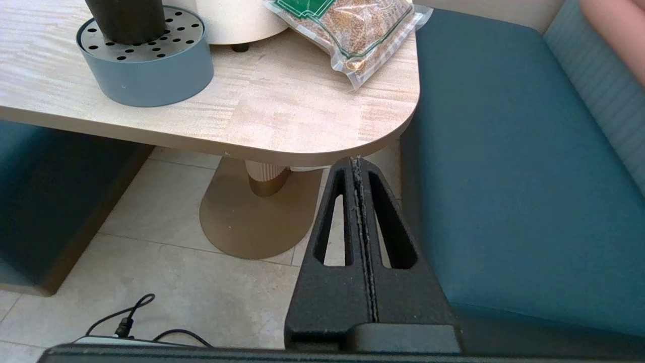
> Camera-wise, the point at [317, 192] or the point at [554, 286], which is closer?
The point at [554, 286]
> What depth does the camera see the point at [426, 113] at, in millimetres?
Around 812 millimeters
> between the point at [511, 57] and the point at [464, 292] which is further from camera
The point at [511, 57]
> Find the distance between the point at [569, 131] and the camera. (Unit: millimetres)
Around 800 millimeters
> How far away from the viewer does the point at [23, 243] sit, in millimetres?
Around 692 millimeters
